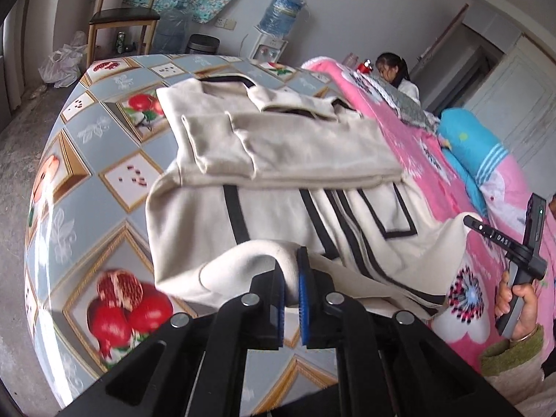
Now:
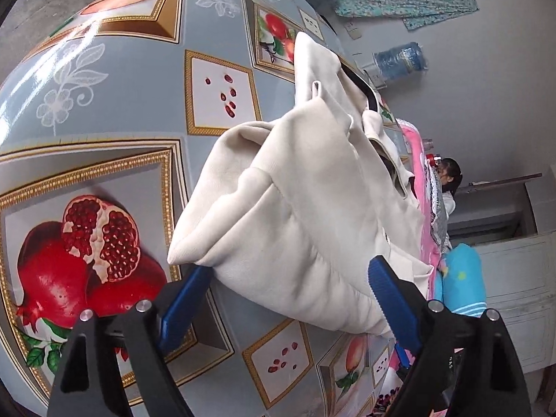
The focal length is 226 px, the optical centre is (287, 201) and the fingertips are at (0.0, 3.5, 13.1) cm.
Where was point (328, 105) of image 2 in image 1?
[201, 122]
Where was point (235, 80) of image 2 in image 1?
[135, 164]
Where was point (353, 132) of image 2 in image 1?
[238, 119]
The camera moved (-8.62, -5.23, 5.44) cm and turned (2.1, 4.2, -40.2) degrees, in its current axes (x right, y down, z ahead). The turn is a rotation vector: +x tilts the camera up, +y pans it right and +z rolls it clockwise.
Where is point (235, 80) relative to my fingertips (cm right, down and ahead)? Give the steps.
Match in image 1: (135, 164)
Lens distortion: too large to triangulate
Depth ≈ 15.9 cm
Right of the camera ≈ -4.1 cm
Down from the camera ≈ -9.6 cm
From the fingertips = (right, down, depth) − fingertips = (-4.1, -9.6, 15.9) − (0.0, 3.5, 13.1) = (-4.1, -13.1, 2.8) cm
Between the fingers? no
